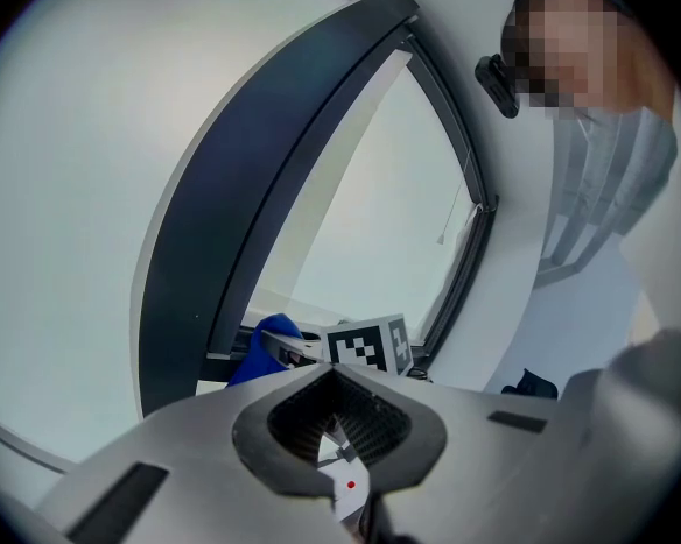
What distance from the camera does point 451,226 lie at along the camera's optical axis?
643 mm

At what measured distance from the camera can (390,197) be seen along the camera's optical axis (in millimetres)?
406

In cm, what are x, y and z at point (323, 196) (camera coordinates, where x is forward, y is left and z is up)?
(31.0, 3.0, 14.0)

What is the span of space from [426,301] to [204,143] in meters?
0.787

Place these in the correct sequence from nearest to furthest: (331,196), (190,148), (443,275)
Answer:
(190,148)
(331,196)
(443,275)

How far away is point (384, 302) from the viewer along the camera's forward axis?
1.704 feet

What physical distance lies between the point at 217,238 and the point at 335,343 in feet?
0.497

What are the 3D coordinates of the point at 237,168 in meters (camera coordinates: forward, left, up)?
(0.135, 0.094, 0.097)

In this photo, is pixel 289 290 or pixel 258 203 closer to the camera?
pixel 258 203

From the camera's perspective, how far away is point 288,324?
23.9 centimetres

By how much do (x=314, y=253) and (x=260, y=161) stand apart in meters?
0.206

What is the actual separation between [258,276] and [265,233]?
0.177 feet

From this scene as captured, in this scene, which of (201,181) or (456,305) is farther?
(456,305)

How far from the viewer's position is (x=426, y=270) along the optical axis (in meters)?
0.611

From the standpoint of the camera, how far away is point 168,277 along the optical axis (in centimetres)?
12.3

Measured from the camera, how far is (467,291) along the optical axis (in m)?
0.720

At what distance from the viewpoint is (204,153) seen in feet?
0.369

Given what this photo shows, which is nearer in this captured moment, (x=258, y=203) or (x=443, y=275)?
(x=258, y=203)

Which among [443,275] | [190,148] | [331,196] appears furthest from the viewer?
[443,275]

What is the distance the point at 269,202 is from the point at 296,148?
0.074 metres

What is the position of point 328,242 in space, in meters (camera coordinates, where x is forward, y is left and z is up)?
(0.348, 0.024, 0.058)

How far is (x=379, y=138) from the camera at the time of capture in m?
0.338

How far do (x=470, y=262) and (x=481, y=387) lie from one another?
0.535 m
